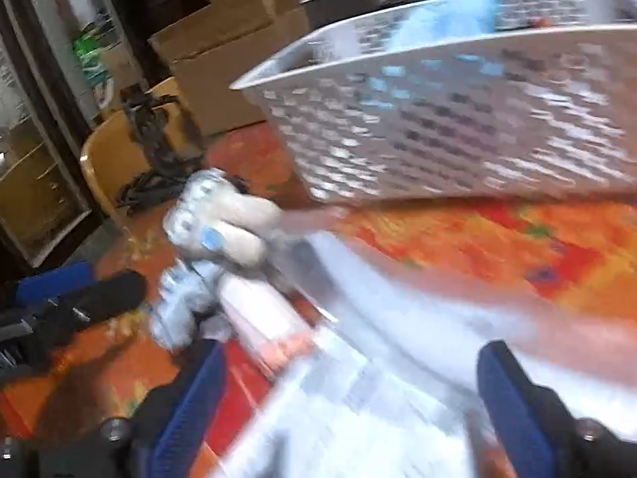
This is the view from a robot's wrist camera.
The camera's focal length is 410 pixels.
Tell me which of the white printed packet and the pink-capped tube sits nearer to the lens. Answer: Looks like the white printed packet.
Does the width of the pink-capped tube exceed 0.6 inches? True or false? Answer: true
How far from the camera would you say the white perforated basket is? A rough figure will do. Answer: The camera is 9 inches from the white perforated basket.
